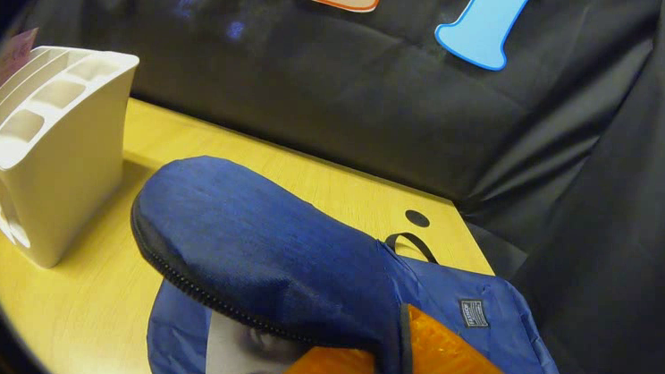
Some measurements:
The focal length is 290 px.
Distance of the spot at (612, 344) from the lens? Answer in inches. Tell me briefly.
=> I'd say 14.0 inches.
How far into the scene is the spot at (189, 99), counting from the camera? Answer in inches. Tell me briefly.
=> 21.4 inches or so.
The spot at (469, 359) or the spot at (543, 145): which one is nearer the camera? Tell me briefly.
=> Pretty sure it's the spot at (469, 359).
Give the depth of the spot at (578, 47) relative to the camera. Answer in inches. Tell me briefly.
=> About 15.8 inches.
